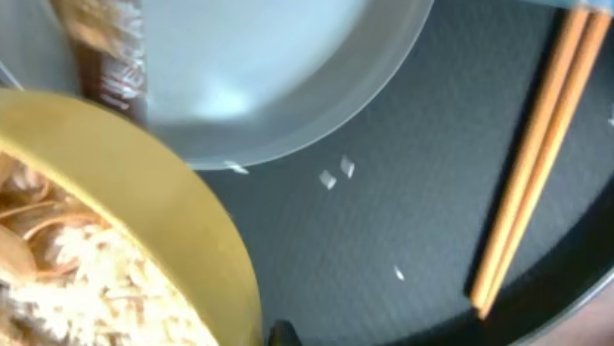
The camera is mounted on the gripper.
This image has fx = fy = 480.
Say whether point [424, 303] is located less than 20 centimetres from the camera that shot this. No
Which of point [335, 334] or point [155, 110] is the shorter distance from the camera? Point [155, 110]
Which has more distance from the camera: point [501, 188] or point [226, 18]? Point [501, 188]
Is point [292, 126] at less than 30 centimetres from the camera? Yes
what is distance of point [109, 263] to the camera 11.6 centimetres
